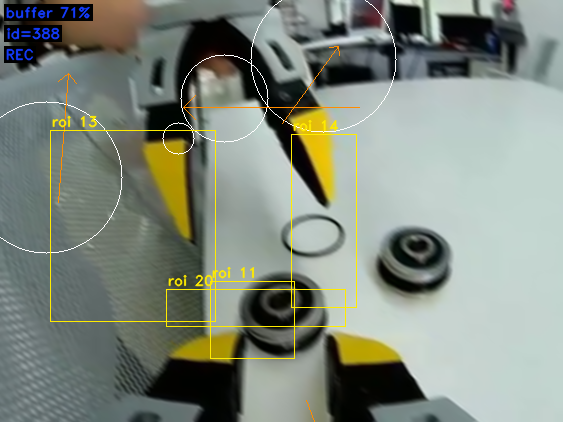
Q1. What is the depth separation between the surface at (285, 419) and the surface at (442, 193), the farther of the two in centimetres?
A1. 11.4

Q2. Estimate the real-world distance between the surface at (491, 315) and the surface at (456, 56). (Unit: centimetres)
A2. 204.4

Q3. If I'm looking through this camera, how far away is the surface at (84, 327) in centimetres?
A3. 11.3

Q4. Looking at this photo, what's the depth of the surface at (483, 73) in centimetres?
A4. 141.9

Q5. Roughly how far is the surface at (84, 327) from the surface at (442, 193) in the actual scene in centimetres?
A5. 26.9

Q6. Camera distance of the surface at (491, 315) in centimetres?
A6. 11.8

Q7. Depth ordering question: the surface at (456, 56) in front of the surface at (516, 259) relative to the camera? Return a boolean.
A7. False

